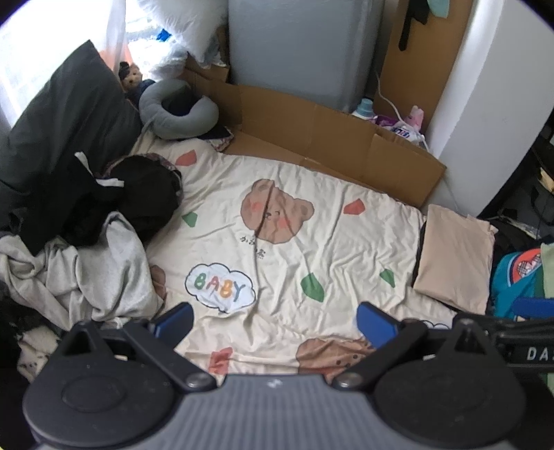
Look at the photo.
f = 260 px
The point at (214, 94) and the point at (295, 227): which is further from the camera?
point at (214, 94)

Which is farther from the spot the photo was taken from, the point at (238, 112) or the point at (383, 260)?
point at (238, 112)

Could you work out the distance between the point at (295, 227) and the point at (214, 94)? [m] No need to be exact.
0.63

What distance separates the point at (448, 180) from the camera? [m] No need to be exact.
0.65

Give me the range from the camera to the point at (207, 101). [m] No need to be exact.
0.83

